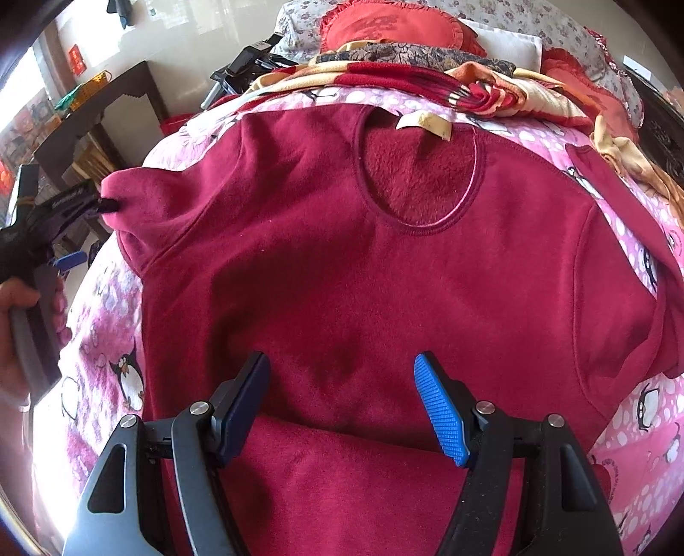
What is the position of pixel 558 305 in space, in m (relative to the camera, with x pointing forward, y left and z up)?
(0.141, -0.154, -0.012)

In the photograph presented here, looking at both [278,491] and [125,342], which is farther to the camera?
[125,342]

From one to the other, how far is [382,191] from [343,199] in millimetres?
30

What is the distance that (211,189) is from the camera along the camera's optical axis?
206 millimetres

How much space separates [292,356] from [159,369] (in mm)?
89

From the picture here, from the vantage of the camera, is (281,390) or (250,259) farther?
(250,259)

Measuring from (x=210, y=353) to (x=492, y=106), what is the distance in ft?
1.047

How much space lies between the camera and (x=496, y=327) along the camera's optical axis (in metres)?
0.151

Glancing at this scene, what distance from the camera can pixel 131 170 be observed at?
0.647ft

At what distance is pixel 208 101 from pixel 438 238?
62.4 cm

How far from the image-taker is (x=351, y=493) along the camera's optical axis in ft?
0.309

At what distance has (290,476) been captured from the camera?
11.2cm

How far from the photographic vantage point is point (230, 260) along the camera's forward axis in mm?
166

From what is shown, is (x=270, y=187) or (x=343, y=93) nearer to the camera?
(x=270, y=187)

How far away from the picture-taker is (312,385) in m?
0.145

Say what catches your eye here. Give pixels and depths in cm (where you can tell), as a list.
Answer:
- pink penguin blanket (103, 385)
- striped blanket (428, 77): 21.3 cm
- dark red fleece sweater (364, 278): 17.7 cm

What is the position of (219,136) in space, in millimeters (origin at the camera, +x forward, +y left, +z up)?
(240, 139, 172)

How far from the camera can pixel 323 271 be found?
0.177 m
